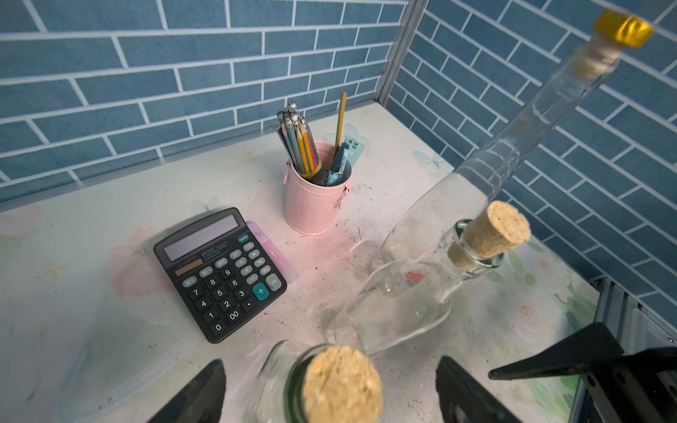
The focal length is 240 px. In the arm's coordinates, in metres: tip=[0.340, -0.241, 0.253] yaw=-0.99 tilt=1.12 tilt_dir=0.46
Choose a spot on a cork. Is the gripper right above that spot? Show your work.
Cork: at (342, 380)
Where the gripper would land: (331, 360)
Error right in the image ≈ -0.004 m
Error up in the image ≈ -0.009 m
Image right, in the arm's axes = (cos(yaw), sin(yaw)) = (cos(-0.99), sin(-0.99)) = (0.549, -0.836)
Image up, in the arm's axes = (-sin(yaw), cos(yaw)) = (0.836, 0.549)
Move = error right × image right + error up × image up = -0.004 × (0.549, -0.836) + (-0.009) × (0.836, 0.549) = (-0.010, -0.002) m
Goal = tip + move = (0.340, -0.241) + (-0.010, -0.002) = (0.330, -0.243) m
Distance to move = √((-0.010)² + (-0.002)²) = 0.010 m
Lined up (within 0.02 m)? 0.010 < 0.02, so yes
